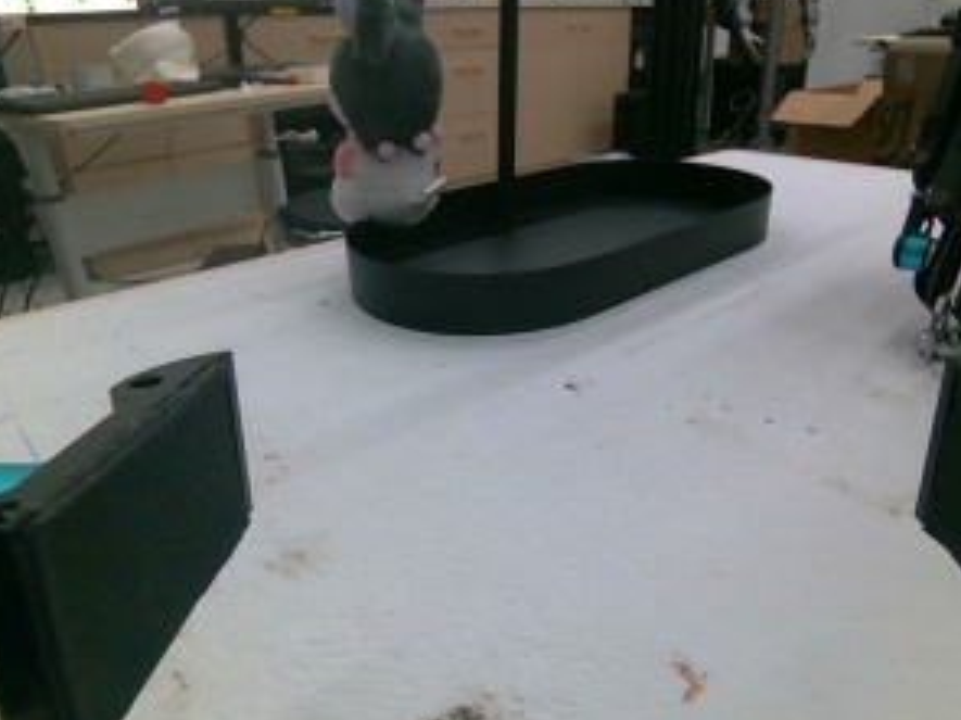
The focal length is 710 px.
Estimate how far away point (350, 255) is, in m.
0.35
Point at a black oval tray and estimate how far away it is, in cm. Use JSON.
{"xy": [539, 249], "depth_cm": 44.1}
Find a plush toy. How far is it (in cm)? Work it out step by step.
Position in the image: (382, 66)
Edge pixels: (330, 89), (441, 89)
Size in pixels = 441 − 330 = 111 px
True size ≈ 5.5 cm
Depth = focal length × true size / size in pixels = 710 × 5.5 / 111 = 35.2 cm
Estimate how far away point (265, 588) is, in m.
0.18
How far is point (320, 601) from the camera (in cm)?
18.0
